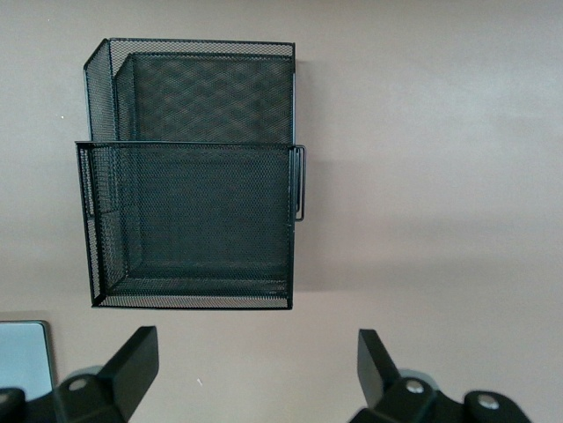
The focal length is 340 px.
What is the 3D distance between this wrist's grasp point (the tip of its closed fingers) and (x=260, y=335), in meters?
0.451

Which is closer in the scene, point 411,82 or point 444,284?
point 411,82

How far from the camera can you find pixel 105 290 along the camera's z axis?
17.16 inches

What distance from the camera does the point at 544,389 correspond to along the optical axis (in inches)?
24.16

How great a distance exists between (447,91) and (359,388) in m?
0.524

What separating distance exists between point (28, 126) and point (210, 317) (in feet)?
1.367

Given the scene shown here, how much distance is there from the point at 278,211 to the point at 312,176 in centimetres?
7.8

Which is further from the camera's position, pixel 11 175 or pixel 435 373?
pixel 435 373

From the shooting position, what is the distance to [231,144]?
15.17 inches

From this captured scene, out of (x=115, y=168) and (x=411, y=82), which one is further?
(x=411, y=82)

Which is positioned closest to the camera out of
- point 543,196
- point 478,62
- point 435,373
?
point 478,62

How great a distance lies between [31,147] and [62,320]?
0.291 metres

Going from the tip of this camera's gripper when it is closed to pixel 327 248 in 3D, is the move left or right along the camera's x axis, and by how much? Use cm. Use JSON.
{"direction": "right", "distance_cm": 8.3}

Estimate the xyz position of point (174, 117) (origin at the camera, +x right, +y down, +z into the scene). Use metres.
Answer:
(-0.167, -0.146, 0.521)

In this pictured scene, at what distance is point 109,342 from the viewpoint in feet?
1.923

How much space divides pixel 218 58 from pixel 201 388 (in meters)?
0.554

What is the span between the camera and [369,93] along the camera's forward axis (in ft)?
1.710

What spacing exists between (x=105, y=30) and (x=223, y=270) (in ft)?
1.322

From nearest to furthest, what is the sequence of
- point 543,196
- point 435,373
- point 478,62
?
point 478,62 → point 543,196 → point 435,373

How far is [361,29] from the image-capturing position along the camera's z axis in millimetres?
505

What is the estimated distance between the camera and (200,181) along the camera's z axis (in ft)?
1.747

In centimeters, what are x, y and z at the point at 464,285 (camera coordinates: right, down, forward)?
(30.9, 12.3, 57.8)

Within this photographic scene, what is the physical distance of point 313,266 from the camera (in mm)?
568

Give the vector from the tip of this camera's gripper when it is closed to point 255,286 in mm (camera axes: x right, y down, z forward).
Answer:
(-30, 47, 327)

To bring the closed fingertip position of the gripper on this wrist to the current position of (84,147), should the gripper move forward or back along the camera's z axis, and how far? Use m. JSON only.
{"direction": "forward", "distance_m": 0.227}

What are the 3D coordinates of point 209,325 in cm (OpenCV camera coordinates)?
(-12.7, 19.3, 58.3)

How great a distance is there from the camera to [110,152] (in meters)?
0.440
